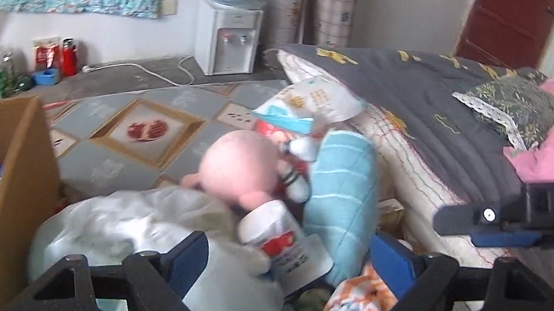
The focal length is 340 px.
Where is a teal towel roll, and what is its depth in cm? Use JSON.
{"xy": [340, 211], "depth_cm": 29.5}
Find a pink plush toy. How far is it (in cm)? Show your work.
Position in the image: (242, 169)
Endpoints: (205, 153), (309, 193)
Apparent span = √((309 - 205)² + (193 - 153)²) = 111 px
True span ≈ 11.4 cm
Distance from the camera = focal length × true span / apparent span = 340 × 11.4 / 111 = 34.9 cm
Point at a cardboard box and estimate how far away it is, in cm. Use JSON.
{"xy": [26, 150], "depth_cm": 23.2}
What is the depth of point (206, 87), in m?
0.570
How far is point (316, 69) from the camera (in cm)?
55.4
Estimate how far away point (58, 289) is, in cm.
7.3
